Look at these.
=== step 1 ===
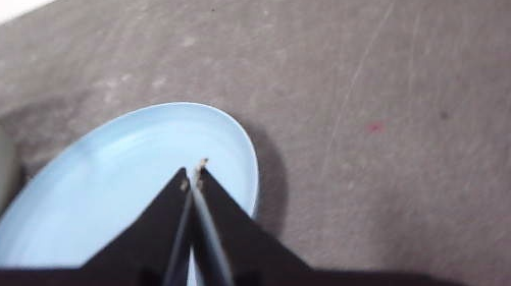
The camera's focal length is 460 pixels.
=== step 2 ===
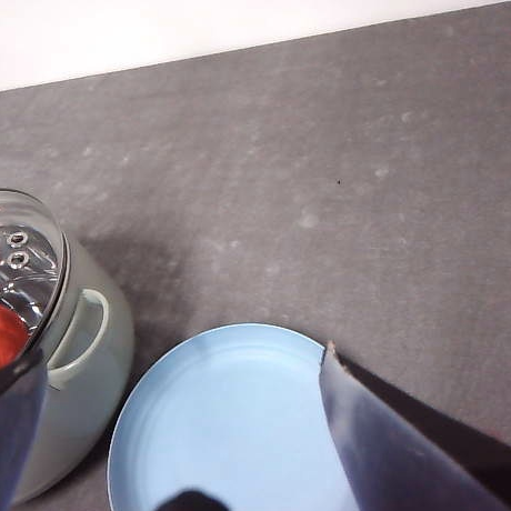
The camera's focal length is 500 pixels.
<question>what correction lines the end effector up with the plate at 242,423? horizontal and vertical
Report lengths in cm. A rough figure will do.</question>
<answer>right: 5cm, then down: 18cm</answer>
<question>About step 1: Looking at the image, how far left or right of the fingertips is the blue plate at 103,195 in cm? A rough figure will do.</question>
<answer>left: 7cm</answer>
